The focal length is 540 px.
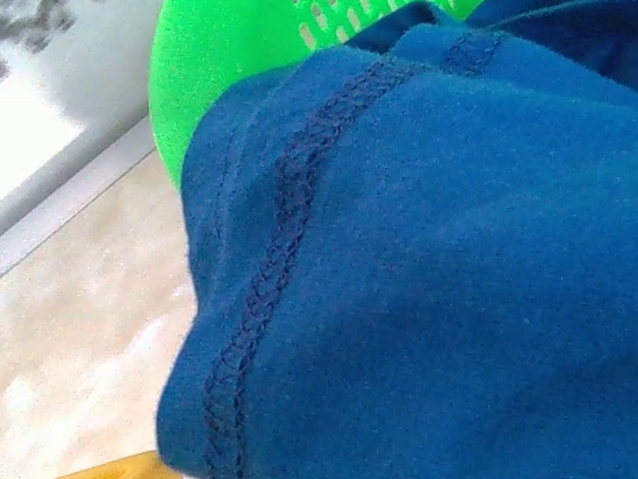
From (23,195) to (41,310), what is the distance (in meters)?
0.063

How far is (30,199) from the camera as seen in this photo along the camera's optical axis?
259 mm

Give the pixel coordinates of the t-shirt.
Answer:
(474, 311)

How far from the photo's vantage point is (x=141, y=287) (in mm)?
218

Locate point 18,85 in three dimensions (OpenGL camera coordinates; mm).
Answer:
(-126, 65, -241)

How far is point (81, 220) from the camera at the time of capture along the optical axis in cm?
24.1

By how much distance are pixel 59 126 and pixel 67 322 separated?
3.73 inches

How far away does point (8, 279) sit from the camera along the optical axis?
24.0 cm

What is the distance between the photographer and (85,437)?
0.200 m

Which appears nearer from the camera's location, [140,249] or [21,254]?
[140,249]

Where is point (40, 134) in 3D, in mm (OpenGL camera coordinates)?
(-126, 47, -258)

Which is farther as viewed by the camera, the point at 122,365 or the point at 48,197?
the point at 48,197

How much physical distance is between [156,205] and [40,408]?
0.298ft

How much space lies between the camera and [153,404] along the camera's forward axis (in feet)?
0.645

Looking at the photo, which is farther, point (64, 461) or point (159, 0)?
point (159, 0)

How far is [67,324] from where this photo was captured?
8.74 inches

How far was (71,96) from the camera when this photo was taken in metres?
0.256
